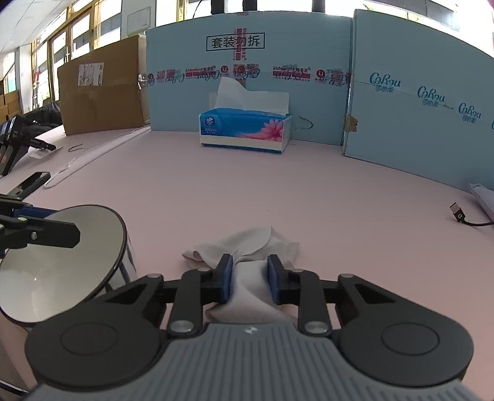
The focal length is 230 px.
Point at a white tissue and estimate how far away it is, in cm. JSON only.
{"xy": [232, 95], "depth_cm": 42.3}
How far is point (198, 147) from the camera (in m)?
0.433
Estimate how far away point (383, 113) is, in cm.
32.9
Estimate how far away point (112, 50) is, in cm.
48.8
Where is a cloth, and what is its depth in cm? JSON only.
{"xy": [249, 304], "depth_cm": 9.9}
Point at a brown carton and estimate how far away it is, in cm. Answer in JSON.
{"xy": [102, 96], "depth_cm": 57.5}
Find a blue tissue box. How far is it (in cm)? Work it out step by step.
Position in the image: (223, 127)
Endpoints: (242, 148), (246, 110)
Apparent span = sqrt((246 - 242)^2 + (148 - 110)^2) = 38 px
Real span: about 6.8 cm
Distance = focal length * real span / apparent span = 230 * 6.8 / 38 = 41.2 cm
